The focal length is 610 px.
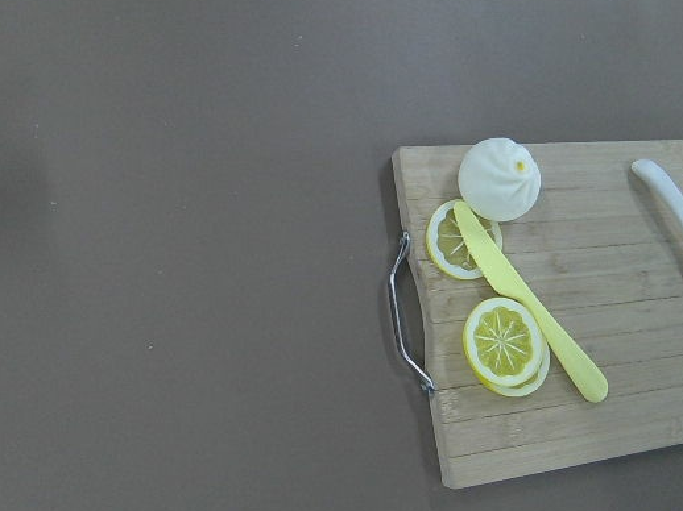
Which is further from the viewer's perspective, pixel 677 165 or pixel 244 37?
pixel 677 165

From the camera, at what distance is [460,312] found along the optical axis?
43.0 centimetres

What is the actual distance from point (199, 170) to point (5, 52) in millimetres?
146

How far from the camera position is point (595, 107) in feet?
1.721

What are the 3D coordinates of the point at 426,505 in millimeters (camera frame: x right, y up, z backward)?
(56, -166, -402)

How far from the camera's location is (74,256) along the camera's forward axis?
383 millimetres

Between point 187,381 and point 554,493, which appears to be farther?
point 554,493

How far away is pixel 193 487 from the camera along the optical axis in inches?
14.45

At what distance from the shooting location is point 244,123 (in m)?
0.436

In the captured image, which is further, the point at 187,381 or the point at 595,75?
the point at 595,75

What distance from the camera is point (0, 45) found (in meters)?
0.404

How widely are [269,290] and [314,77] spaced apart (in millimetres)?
166

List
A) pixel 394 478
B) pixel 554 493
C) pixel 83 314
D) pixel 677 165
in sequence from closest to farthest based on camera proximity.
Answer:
pixel 83 314, pixel 394 478, pixel 554 493, pixel 677 165

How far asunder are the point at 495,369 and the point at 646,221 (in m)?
0.194

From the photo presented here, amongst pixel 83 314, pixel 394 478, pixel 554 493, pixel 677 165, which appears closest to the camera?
pixel 83 314

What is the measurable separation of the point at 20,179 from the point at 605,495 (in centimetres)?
45.4

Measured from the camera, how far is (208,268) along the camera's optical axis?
404 millimetres

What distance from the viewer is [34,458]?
1.143 feet

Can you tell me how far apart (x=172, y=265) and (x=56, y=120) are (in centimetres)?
12.1

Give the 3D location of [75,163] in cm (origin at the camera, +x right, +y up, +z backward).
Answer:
(-17.2, 5.9, -39.8)

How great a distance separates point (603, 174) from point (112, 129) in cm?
37.1

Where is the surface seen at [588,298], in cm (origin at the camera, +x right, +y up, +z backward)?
(18.6, -3.2, -46.2)

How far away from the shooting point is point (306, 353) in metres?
0.406
